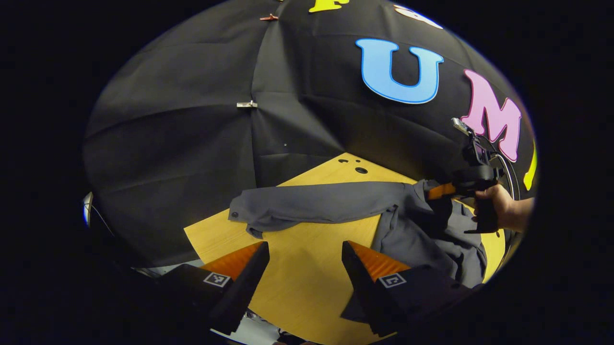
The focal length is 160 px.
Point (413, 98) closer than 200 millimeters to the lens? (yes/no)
no
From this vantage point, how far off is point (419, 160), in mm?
508
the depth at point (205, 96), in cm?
44.3
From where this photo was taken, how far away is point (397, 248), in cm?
26.3
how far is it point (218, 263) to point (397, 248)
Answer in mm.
340
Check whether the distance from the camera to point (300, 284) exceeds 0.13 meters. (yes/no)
yes
